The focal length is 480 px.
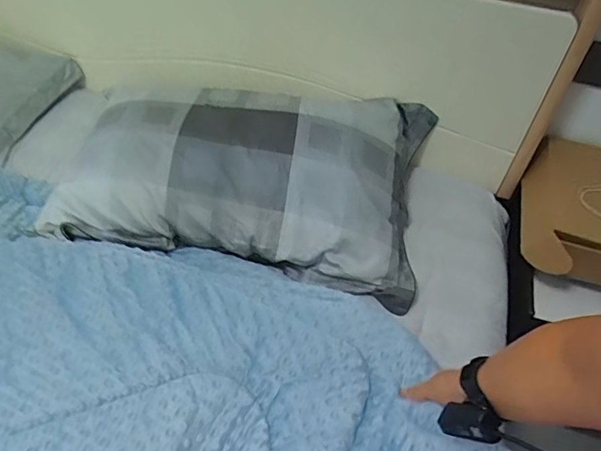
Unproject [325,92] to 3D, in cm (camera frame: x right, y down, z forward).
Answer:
(5.3, -28.1, 100.8)

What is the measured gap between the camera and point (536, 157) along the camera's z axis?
1056 millimetres

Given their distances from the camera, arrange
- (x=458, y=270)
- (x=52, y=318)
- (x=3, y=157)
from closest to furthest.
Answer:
(x=52, y=318) → (x=458, y=270) → (x=3, y=157)

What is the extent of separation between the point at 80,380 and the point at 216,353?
0.180 m

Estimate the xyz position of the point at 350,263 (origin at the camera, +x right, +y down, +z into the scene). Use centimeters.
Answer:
(8.7, 6.7, 83.6)

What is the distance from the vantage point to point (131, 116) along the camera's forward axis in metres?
0.925

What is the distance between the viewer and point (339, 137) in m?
0.874

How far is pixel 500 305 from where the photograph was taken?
2.913ft

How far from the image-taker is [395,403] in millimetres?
671

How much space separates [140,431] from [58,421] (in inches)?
3.88

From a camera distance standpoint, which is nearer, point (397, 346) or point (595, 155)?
point (397, 346)

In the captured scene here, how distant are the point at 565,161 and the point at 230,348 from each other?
83.8cm

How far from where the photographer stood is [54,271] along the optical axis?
0.706 m

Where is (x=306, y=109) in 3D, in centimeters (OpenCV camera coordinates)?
(1.2, -22.0, 90.6)

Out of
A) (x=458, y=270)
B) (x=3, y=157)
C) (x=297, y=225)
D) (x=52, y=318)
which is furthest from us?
(x=3, y=157)

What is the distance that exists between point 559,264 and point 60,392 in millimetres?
941

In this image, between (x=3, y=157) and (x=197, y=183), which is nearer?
(x=197, y=183)

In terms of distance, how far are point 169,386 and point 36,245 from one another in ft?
1.001

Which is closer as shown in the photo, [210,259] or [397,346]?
[397,346]

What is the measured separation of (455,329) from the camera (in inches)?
32.98

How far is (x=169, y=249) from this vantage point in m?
0.859

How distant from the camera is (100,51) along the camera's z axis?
122.0 centimetres

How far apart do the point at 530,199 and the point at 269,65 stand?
2.122ft
